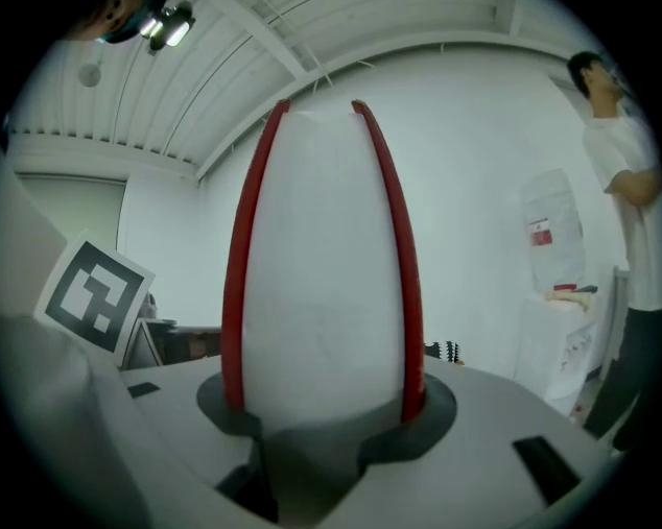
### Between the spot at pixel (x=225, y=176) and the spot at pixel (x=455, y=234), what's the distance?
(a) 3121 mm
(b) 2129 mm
b

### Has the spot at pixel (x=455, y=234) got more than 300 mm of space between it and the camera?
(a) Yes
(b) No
a

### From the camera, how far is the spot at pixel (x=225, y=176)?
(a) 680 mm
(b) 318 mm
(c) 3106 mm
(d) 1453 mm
d

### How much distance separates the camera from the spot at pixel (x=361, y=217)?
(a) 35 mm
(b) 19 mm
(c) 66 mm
c

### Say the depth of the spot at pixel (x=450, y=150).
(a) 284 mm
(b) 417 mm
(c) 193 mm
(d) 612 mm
d

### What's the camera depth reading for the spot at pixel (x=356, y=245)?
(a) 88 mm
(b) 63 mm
b

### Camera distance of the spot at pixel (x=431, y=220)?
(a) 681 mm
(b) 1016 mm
a

